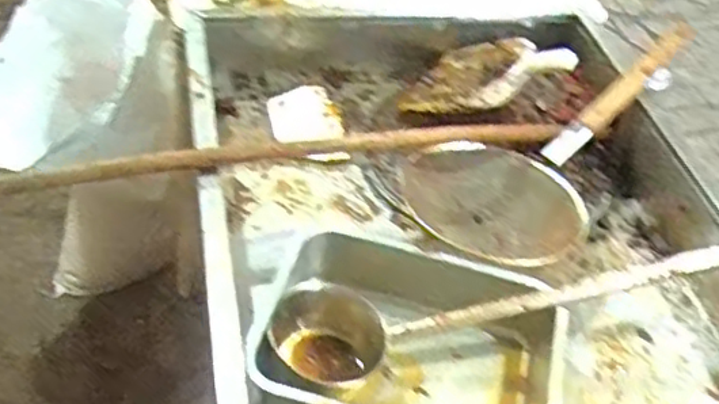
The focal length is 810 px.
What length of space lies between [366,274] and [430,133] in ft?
0.896

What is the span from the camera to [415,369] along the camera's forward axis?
111.4 centimetres

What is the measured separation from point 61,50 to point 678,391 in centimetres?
130.6

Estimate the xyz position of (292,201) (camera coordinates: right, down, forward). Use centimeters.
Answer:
(-11.1, -0.1, 133.7)

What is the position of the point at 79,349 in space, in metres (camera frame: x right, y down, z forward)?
(-0.676, 0.355, 1.943)

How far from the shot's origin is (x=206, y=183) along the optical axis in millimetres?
1113

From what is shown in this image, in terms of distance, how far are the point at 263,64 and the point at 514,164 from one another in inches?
20.36

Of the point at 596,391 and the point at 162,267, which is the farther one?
the point at 162,267

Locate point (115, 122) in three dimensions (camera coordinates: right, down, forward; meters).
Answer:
(-0.481, -0.157, 1.587)

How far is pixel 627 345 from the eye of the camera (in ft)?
3.963

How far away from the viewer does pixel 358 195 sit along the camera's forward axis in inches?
55.68

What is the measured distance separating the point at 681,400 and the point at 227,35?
37.48 inches

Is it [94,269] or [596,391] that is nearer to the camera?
[596,391]

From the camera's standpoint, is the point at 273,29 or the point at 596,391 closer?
the point at 596,391

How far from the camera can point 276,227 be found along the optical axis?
4.368 ft

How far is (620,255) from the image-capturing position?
4.418 ft

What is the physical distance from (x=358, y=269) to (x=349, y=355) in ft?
1.101

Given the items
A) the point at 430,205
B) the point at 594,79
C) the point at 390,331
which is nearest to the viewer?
the point at 390,331

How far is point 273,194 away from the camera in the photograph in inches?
54.98

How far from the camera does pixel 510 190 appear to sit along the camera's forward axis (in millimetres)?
1421

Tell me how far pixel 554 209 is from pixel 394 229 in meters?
0.259

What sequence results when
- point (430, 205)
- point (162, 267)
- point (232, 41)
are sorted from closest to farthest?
point (430, 205) < point (232, 41) < point (162, 267)

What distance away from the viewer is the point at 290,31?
1.521 m
